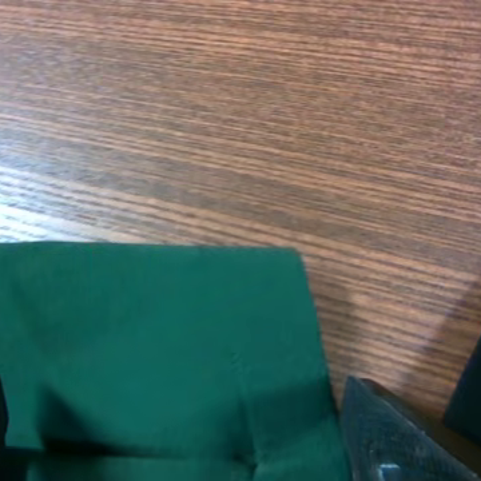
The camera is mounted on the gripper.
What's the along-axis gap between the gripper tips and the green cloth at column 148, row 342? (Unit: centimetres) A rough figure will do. 2 cm along the approach axis.
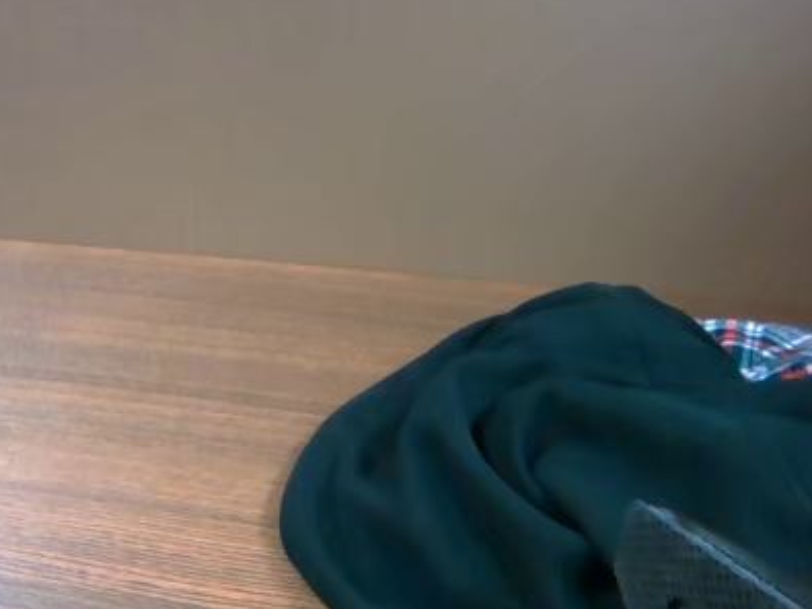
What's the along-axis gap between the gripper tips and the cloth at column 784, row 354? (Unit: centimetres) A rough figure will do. 26 cm along the approach axis.
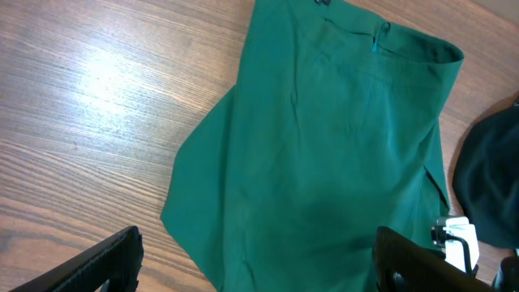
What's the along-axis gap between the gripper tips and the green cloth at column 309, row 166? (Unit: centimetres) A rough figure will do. 28 cm along the approach axis.
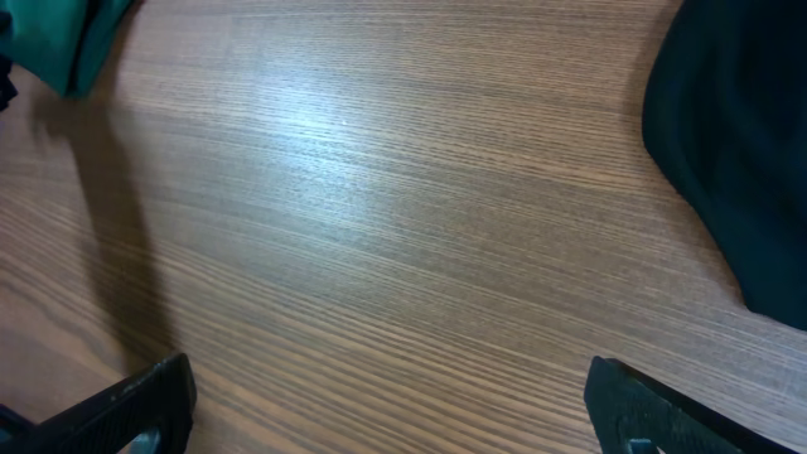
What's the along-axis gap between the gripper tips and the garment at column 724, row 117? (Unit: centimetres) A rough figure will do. 15 cm along the approach axis.
